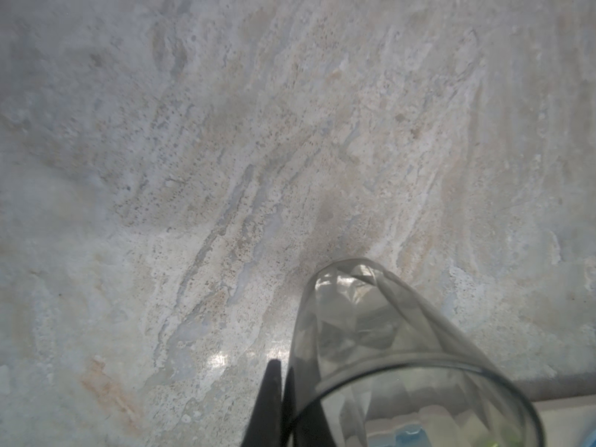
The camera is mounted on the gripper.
In this image, the depth of point (557, 22) is roughly 16.4 centimetres.
Of the two, point (546, 145) and point (88, 264), the farther is point (546, 145).
Point (418, 184) appears at a camera distance of 16.5 centimetres.
The distance of point (301, 202) from point (557, 22) is about 19.4 centimetres.
The distance separating point (546, 145) and point (88, 264) is roughly 30.1 centimetres.
Point (301, 202) appears at a camera distance of 15.6 centimetres.
